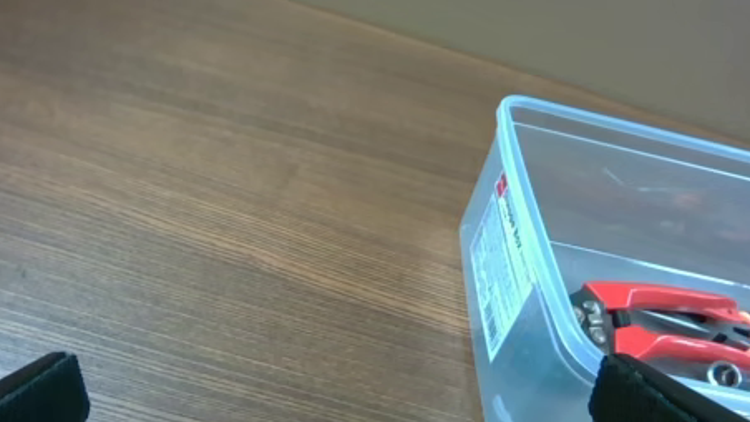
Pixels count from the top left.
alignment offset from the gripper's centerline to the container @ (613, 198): right: 0.181 m, down: 0.092 m
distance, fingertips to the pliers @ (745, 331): 0.354 m
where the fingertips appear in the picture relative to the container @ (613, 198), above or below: below
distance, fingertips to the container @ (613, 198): 0.322 m
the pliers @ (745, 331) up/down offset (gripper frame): down: 0.155 m
